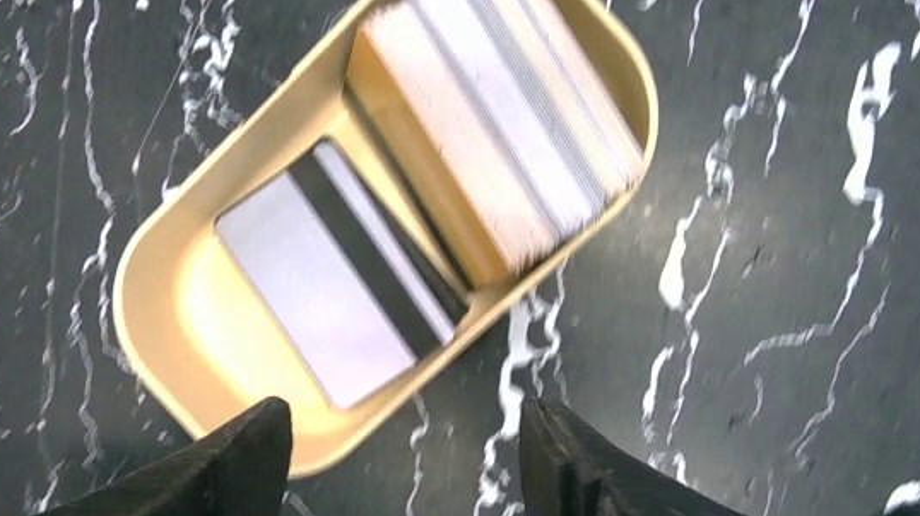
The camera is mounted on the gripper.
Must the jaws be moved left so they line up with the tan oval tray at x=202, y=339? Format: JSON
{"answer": true}

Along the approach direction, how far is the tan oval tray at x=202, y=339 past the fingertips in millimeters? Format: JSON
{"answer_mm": 85}

